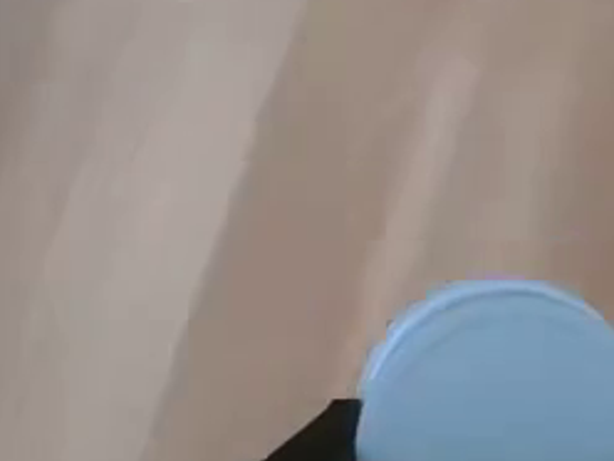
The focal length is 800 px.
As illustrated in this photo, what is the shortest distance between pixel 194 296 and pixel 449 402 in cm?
17.5

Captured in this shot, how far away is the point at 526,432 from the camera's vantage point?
88mm

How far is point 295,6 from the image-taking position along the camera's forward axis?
0.885 feet

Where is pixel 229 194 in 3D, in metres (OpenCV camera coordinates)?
(-0.023, -0.011, 0.261)

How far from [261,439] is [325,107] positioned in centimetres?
10.7

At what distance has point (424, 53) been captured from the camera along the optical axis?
263mm

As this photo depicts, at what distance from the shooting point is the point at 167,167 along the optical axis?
0.867 feet

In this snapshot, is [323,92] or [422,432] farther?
[323,92]

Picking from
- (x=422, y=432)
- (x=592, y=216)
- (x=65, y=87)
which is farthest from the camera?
(x=65, y=87)

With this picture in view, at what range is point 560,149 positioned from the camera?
254mm

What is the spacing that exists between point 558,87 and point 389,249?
7.7 cm

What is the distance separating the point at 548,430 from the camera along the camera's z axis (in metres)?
0.087

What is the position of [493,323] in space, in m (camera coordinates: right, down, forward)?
(0.022, 0.011, 0.091)

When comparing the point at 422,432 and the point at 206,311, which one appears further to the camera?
the point at 206,311

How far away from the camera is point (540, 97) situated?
25.7 cm

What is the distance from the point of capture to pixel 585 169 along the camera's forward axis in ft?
0.827

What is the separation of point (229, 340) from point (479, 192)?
0.092 m

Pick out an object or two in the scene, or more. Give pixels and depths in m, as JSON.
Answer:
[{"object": "white pill bottle", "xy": [516, 439], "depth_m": 0.088}]
